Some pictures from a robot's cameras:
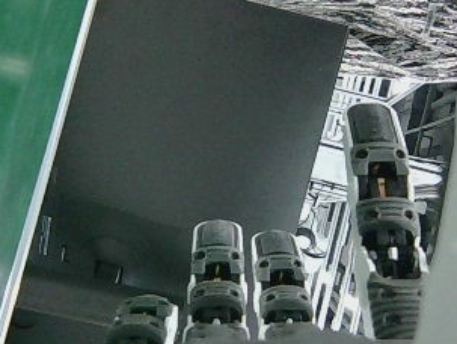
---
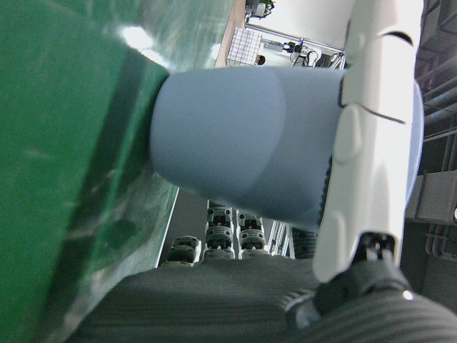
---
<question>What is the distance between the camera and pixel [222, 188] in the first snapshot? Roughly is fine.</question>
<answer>62 centimetres</answer>
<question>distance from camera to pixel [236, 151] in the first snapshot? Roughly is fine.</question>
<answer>61 centimetres</answer>
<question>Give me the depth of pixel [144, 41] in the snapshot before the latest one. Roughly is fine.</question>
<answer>60 centimetres</answer>
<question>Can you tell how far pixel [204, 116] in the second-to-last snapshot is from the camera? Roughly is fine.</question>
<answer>60 centimetres</answer>
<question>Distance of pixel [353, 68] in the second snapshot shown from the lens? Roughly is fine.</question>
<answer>8 centimetres</answer>
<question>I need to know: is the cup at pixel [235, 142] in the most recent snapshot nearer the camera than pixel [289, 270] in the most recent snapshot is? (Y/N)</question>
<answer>N</answer>
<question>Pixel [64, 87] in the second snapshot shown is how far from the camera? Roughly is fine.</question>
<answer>6 centimetres</answer>
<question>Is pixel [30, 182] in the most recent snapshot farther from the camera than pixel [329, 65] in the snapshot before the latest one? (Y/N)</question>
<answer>N</answer>
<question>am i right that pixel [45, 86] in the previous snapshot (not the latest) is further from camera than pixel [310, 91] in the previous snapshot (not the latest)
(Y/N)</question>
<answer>N</answer>
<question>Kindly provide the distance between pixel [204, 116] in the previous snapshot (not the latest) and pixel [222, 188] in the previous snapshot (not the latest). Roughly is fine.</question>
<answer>7 centimetres</answer>
